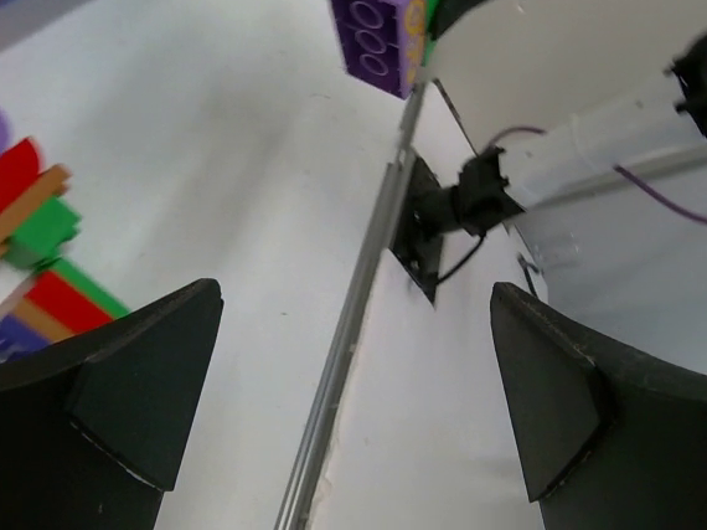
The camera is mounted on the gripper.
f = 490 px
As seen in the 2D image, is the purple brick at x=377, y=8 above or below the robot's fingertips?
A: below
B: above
B
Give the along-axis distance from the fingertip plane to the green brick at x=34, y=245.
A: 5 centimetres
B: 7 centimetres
B
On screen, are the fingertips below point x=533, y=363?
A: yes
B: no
B
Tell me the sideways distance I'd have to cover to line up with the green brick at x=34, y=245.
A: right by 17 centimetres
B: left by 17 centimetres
B
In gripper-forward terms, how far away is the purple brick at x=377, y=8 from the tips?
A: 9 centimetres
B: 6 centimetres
A
